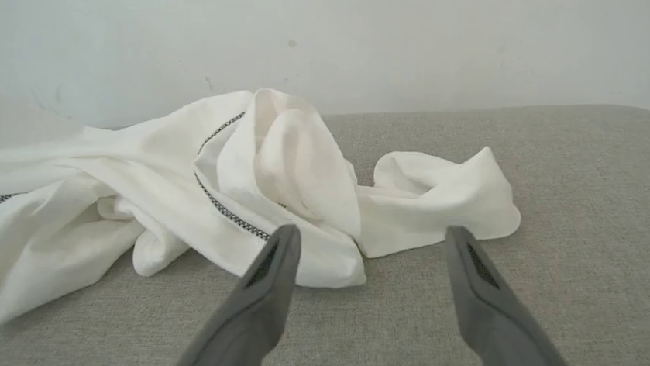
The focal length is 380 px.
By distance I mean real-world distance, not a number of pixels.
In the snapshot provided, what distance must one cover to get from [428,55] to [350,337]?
385mm

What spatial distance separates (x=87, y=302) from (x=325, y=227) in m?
0.140

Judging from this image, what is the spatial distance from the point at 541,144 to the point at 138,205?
0.305 meters

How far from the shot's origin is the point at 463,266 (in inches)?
3.46

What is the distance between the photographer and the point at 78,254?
0.741 feet

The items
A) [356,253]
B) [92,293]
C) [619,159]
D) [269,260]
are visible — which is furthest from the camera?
[619,159]

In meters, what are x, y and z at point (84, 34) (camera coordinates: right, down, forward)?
(-0.303, -0.188, 0.520)

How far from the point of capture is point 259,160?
197 millimetres

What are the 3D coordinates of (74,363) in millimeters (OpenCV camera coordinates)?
(-121, 87, 196)

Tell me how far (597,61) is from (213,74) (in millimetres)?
493

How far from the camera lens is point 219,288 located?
0.220 metres

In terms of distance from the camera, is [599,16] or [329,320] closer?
[329,320]

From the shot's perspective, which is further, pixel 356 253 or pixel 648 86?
pixel 648 86

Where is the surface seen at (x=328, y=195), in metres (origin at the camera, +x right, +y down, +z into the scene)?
(0.001, 0.006, 0.198)

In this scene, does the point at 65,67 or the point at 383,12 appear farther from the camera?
the point at 65,67

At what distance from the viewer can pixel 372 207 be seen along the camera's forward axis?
0.702 ft

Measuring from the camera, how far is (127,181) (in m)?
0.229

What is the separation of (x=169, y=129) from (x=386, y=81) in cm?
32.3

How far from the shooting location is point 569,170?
276 mm

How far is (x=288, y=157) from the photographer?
0.199 m

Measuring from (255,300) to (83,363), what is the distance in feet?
0.537

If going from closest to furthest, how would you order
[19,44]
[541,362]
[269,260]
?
[541,362], [269,260], [19,44]

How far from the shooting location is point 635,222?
224 mm
